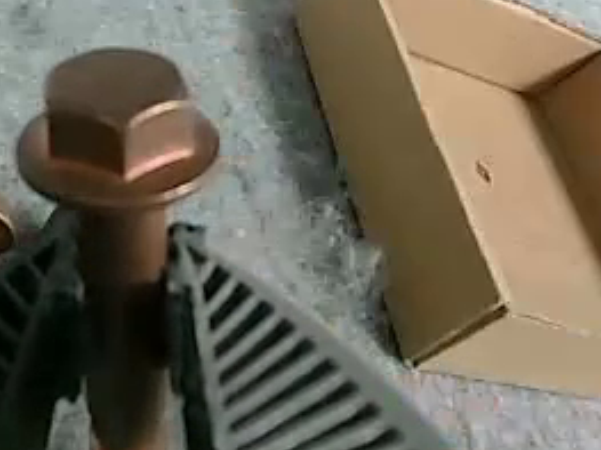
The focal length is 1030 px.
Q1. Checking: how far is the box seen at (x=371, y=122) from my camera right now? Use a full sentence.
A1. The distance between the camera and the box seen at (x=371, y=122) comes out to 13.8 inches.

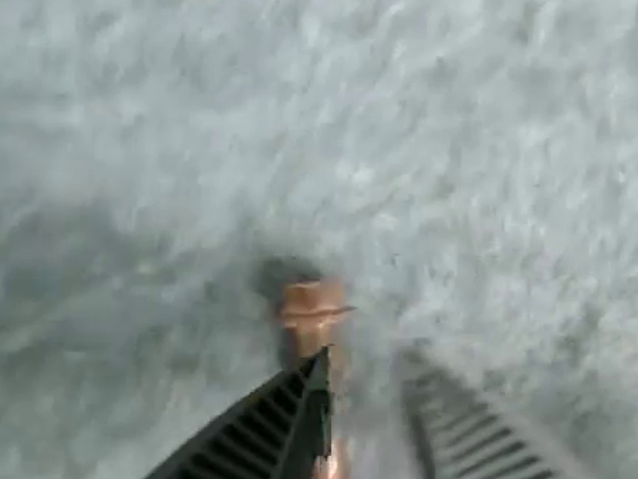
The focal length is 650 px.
Q2. Checking: how far is the copper bolt seen at (x=317, y=317) from my camera right now? Use a full sentence.
A2. The distance between the camera and the copper bolt seen at (x=317, y=317) comes out to 6.0 inches.

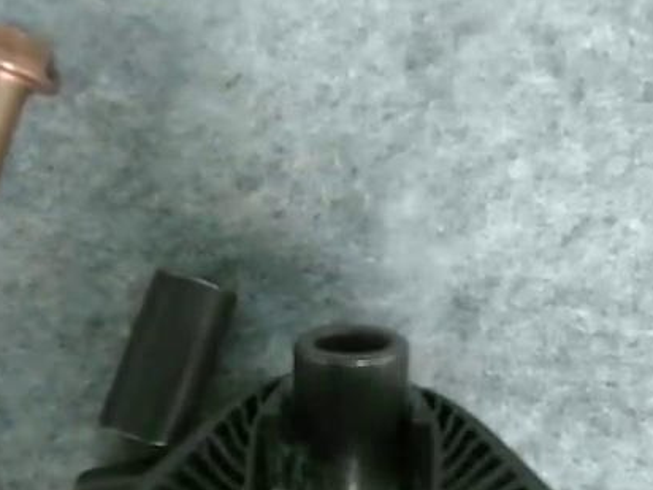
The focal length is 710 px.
Q3. Checking: how far is the black sleeve seen at (x=347, y=465) from my camera right now? Use a full sentence.
A3. The distance between the camera and the black sleeve seen at (x=347, y=465) comes out to 4.4 inches.

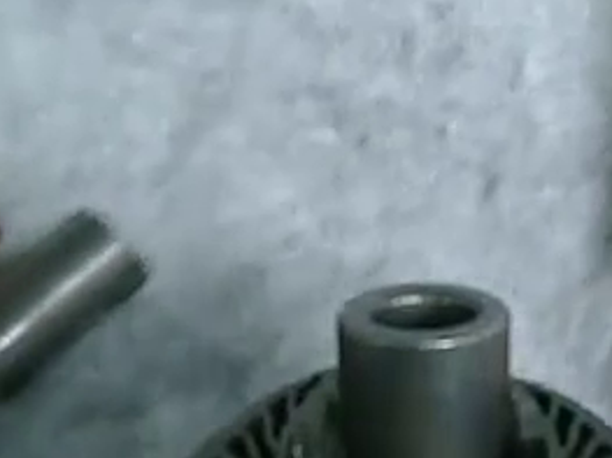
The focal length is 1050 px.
Q4. Checking: how far is pixel (x=68, y=431) from my camera right now? Use a full sentence.
A4. The distance between the camera and pixel (x=68, y=431) comes out to 7.5 inches.

